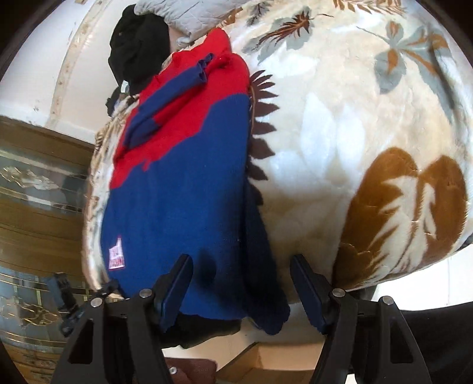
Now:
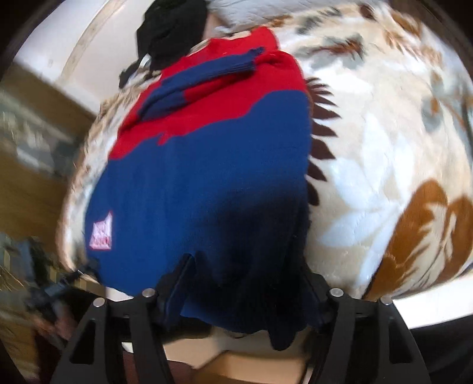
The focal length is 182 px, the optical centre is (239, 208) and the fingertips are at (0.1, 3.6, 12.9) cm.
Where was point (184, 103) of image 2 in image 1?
[157, 127]
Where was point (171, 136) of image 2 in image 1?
[152, 161]
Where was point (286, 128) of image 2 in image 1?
[228, 137]
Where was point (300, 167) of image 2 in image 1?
[241, 172]
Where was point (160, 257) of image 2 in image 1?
[156, 267]
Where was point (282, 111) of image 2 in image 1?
[225, 120]
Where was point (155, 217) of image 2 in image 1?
[147, 234]
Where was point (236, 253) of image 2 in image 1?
[203, 256]
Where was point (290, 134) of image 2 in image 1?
[232, 142]
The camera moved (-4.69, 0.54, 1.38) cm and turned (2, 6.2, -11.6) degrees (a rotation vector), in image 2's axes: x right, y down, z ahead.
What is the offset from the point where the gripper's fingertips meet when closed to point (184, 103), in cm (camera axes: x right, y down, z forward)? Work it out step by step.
Match in image 1: (157, 127)
Lens distortion: too large to triangulate
Depth by eye: about 22.4 cm
Right of the camera: about -8.0 cm
Down from the camera: about -15.2 cm
From the fingertips = (right, down, depth) - fingertips = (-8.0, -15.2, 22.4) - (0.1, 3.6, 12.9) = (-8.1, -18.8, 9.5) cm
Would closing now pinch that exact spot? no
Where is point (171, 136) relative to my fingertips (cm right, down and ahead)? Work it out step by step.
Match in image 1: (152, 161)
Lens distortion: too large to triangulate
Depth by eye: about 19.3 cm
Right of the camera: about -8.0 cm
Down from the camera: about -8.5 cm
From the fingertips = (right, down, depth) - fingertips = (-8.0, -8.5, 19.3) - (0.1, 3.6, 12.9) = (-8.1, -12.1, 6.4) cm
Would closing now pinch that exact spot? no
